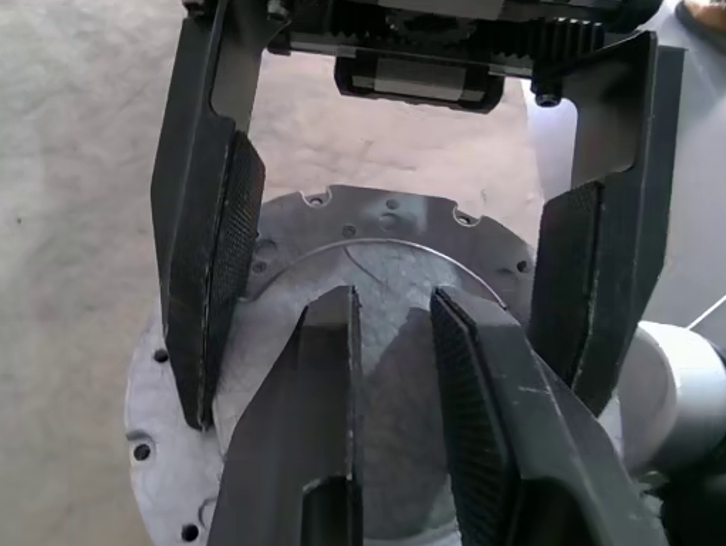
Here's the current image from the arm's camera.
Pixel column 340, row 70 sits 4.8 in from the camera.
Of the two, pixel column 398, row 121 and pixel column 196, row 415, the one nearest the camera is pixel column 196, row 415.
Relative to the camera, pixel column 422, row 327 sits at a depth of 4.2 in.
